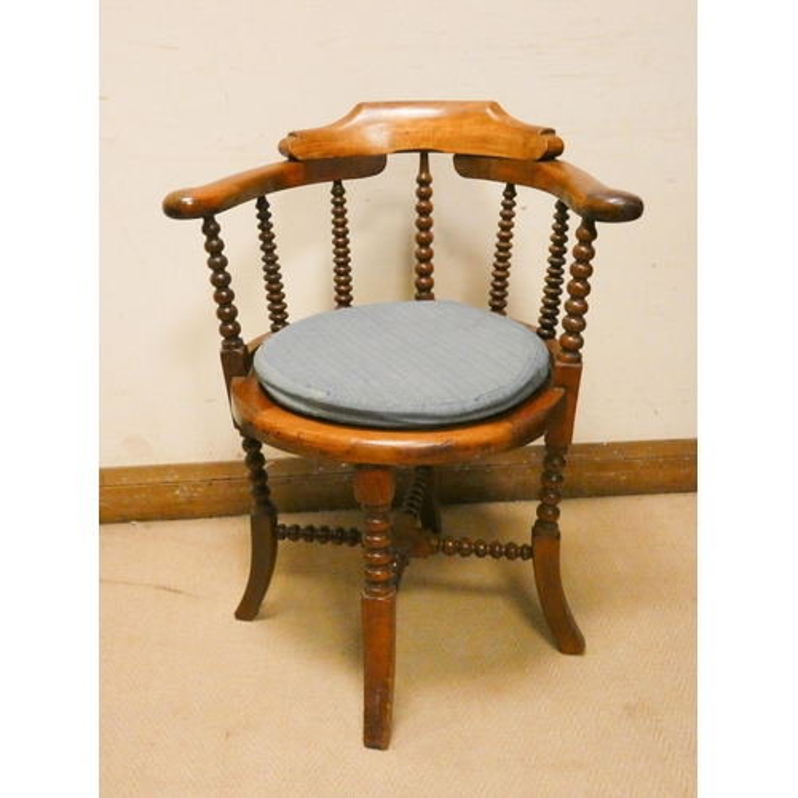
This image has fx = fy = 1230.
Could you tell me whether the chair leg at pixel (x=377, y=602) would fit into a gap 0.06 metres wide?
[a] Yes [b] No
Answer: a
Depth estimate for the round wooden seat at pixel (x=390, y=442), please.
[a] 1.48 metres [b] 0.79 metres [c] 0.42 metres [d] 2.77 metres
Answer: a
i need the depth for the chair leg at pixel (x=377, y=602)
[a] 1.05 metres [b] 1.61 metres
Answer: b
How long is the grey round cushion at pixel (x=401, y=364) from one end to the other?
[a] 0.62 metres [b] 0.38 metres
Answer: b
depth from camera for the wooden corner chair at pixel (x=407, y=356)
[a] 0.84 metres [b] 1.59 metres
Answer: b
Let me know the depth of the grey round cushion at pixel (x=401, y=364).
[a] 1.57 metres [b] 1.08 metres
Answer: a
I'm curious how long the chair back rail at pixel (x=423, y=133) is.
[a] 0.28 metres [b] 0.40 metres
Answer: b
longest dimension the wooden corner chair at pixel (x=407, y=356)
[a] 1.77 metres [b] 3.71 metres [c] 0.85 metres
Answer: c
